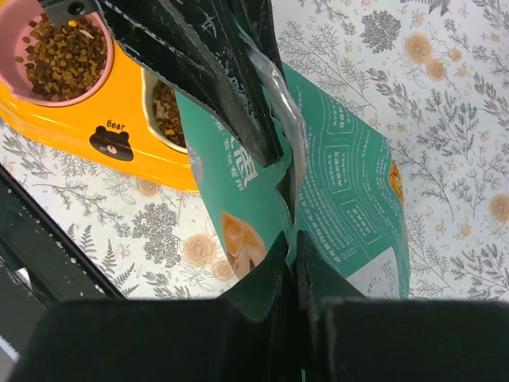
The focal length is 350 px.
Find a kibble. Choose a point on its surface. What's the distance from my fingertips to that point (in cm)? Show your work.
Where the fingertips would meet: at (294, 237), depth ~ 14.9 cm
Kibble: at (64, 65), depth ~ 39.6 cm
Forward = object depth - fingertip depth = 39.6 - 14.9 = 24.7 cm
Right of the fingertips ~ -26.9 cm
Down from the fingertips ~ -16.9 cm
Total distance = sqrt(forward**2 + right**2 + down**2) = sqrt(24.7**2 + (-26.9)**2 + (-16.9)**2) = 40.2 cm
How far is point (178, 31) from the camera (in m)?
0.12
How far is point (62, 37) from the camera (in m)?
0.40
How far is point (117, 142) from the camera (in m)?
0.40
